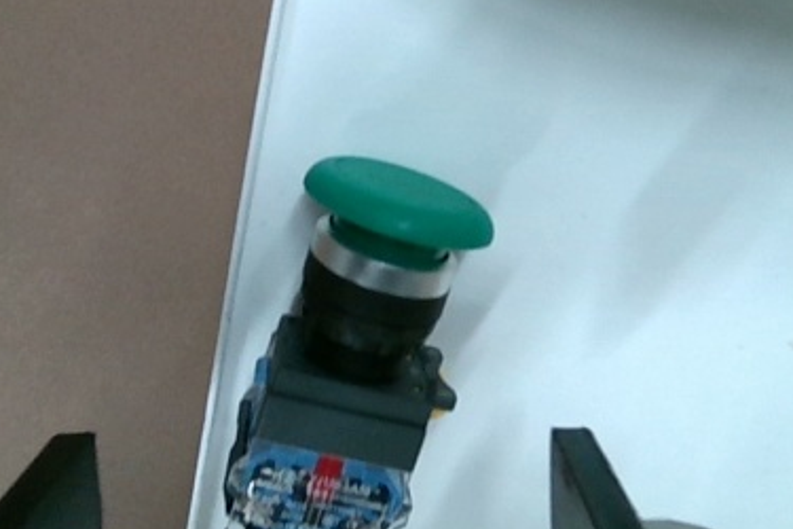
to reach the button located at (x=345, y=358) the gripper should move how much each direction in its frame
right: 0.005 m, up: 0.020 m, back: 0.002 m

